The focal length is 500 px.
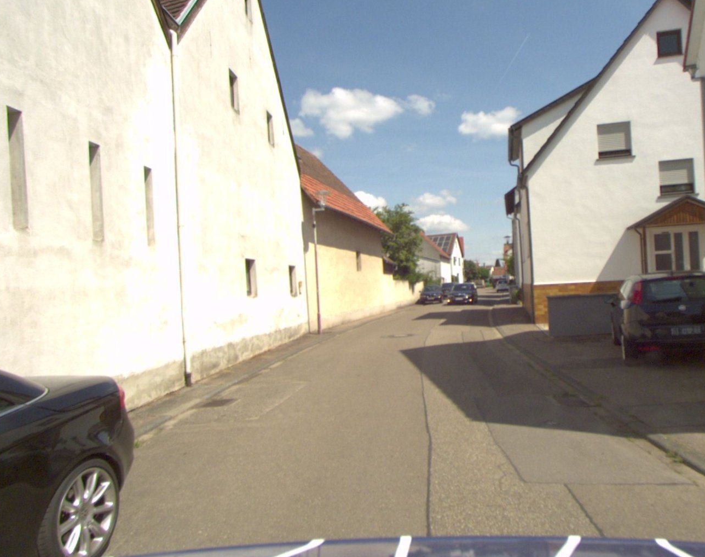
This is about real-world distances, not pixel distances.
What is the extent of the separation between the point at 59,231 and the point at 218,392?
3.94 metres

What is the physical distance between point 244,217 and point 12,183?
6589mm

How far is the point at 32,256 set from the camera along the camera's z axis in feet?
18.9

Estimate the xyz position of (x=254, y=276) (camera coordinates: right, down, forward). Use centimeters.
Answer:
(-233, -4, 1263)

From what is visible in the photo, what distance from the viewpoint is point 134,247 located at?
7.58 meters

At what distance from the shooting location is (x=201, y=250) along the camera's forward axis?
975 centimetres

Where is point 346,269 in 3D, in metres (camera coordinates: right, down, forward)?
(-0.13, -0.39, 22.15)

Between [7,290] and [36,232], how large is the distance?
2.47ft

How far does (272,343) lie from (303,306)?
3741 mm

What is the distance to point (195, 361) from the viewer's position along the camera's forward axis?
9141 mm

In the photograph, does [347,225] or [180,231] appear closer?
[180,231]

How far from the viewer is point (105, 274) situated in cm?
689

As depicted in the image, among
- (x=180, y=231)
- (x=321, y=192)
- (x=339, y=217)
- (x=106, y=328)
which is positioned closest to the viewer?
(x=106, y=328)

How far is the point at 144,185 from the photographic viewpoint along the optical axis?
8043 millimetres

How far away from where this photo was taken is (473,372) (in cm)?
866

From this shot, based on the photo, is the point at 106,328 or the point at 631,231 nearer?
the point at 106,328

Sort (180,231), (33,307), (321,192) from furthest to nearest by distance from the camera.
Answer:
(321,192) → (180,231) → (33,307)

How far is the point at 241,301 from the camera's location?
1157 centimetres

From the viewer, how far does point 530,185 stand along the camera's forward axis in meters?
15.9

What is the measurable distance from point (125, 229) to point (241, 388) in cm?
357

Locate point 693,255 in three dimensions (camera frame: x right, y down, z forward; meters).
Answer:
(10.60, -0.72, 14.34)

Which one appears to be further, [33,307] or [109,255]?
[109,255]

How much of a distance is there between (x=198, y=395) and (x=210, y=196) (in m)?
3.90
